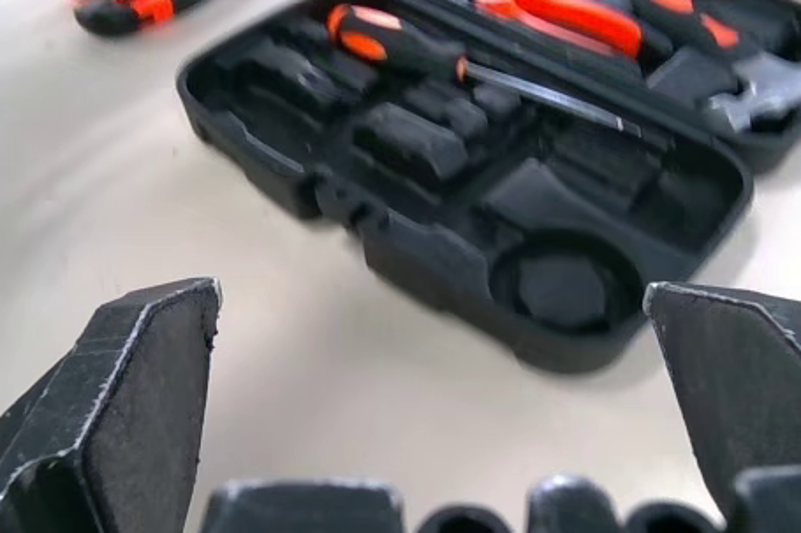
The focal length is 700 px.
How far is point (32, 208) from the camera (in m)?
0.301
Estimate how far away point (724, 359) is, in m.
0.083
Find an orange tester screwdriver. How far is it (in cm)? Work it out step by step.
Pixel: (384, 39)
Edge pixels: (328, 17), (624, 131)
Size in the image = √((624 − 328)² + (131 − 17)²) = 317 px
True size ≈ 16.5 cm
Depth = focal length × true size / size in the image = 700 × 16.5 / 317 = 36.4 cm
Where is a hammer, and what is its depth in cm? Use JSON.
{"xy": [778, 83], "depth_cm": 33.3}
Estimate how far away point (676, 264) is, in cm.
25.8
